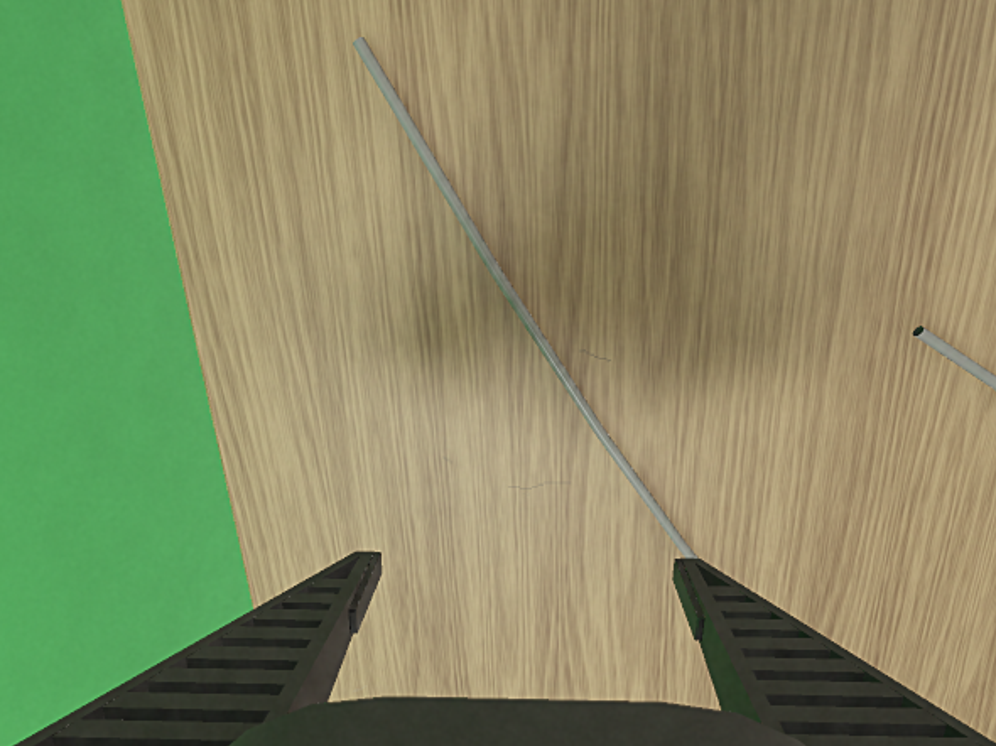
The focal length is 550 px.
Input: left or right to line up w/ the surface at <706, 4>?
Output: Right
Input: Compute the left/right, up/down and forward/back components of the move to the surface at <929, 439>, in the hand frame.
Output: Right: 12.5 centimeters; up: 0.6 centimeters; forward: 5.4 centimeters
Input: How far is the surface at <542, 76> from the tool's pointing line, up or down, in the wrist camera image?
Output: Up: 10.9 centimeters
Input: To point directly at the surface at <706, 4>, which way does the arm need to shift in the wrist camera view, upward or downward?
Output: Up
Input: How much further along its pointing direction must the tool tip go to reach the level of the surface at <542, 76>?
Output: 5.5 centimeters
Input: The surface at <542, 76> sideways from the fingers: how far?
Output: Right: 0.4 centimeters
Input: Determine if the end effector, advanced 3 centimeters along its pointing direction, would still be short of the surface at <706, 4>. True or false?
Output: True
